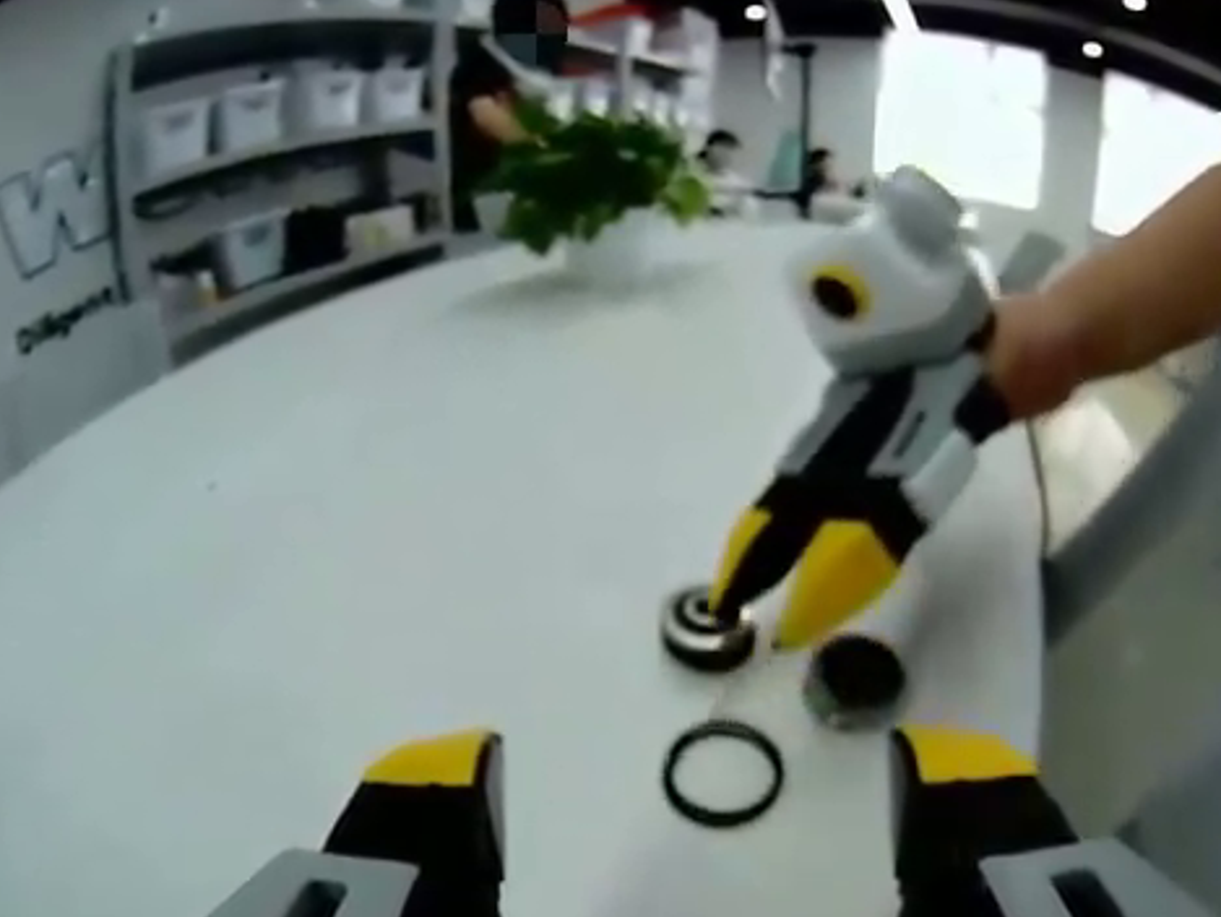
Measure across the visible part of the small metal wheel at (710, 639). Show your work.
Physical span ≈ 4.4 cm
Edge pixels: (664, 604), (743, 664)
Apparent span = sqrt((743 - 664)^2 + (664 - 604)^2) = 99 px
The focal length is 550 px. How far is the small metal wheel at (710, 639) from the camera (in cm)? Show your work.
Depth = focal length * physical span / apparent span = 550 * 4.4 / 99 = 24.4 cm
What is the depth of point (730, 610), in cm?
22.0
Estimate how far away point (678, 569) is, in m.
0.29
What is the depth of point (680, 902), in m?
0.15
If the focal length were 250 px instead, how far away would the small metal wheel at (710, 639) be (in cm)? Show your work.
Depth = focal length * physical span / apparent span = 250 * 4.4 / 99 = 11.1 cm
